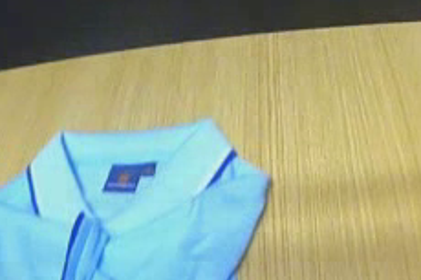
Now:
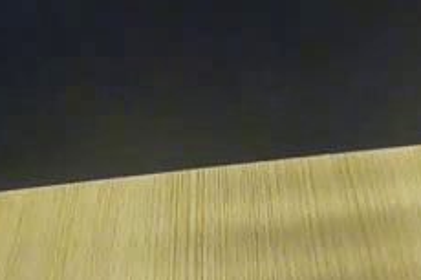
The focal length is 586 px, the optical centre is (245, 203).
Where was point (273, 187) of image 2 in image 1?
[330, 47]
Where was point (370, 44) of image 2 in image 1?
out of view
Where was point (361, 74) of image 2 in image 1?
out of view
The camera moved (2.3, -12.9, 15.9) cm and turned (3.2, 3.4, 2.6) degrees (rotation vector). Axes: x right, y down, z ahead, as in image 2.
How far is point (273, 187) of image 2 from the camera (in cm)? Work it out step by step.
In image 1: (330, 47)
Lens distortion: too large to triangulate
Estimated depth ≈ 38.7 cm
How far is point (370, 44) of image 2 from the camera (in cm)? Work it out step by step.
In image 1: out of view, so can't triangulate
Estimated depth ≈ 28.8 cm
